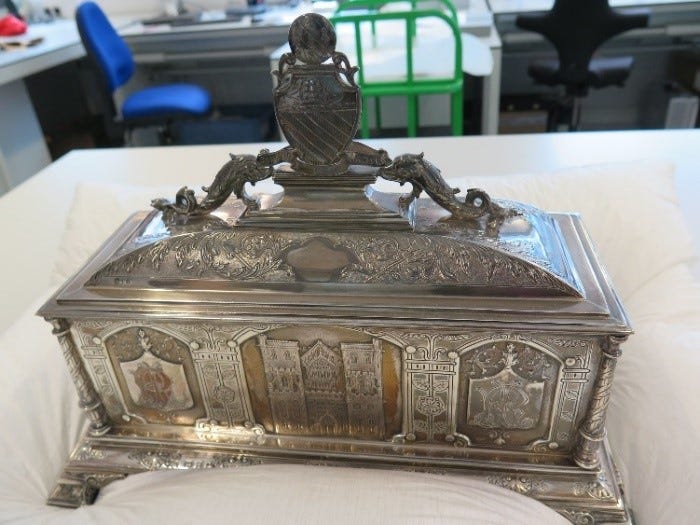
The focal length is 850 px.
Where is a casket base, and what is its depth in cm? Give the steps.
Location: (243, 452)
Endpoints: (71, 456), (619, 480)
Apparent size = √((619 − 71)² + (480 − 456)²) = 549 px
Physical size ≈ 28.6 cm
Depth = focal length × physical size ÷ apparent size = 850 × 28.6 ÷ 549 = 44.3 cm
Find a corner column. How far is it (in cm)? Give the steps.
Location: (598, 408)
Endpoints: (583, 467), (615, 336)
Apparent size = √((615 − 583)² + (467 − 336)²) = 135 px
Physical size ≈ 6.5 cm
Depth = focal length × physical size ÷ apparent size = 850 × 6.5 ÷ 135 = 40.9 cm
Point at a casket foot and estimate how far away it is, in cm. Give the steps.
Location: (80, 488)
Endpoints: (46, 500), (125, 474)
Apparent size = √((125 − 46)² + (500 − 474)²) = 83 px
Physical size ≈ 4.5 cm
Depth = focal length × physical size ÷ apparent size = 850 × 4.5 ÷ 83 = 46.1 cm
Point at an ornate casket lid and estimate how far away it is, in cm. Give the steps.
Location: (342, 234)
Endpoints: (130, 222), (594, 254)
Apparent size = √((594 − 130)² + (254 − 222)²) = 465 px
Physical size ≈ 22.5 cm
Depth = focal length × physical size ÷ apparent size = 850 × 22.5 ÷ 465 = 41.1 cm
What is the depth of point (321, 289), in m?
0.402
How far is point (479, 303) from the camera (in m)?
0.392
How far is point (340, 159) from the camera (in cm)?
40.3
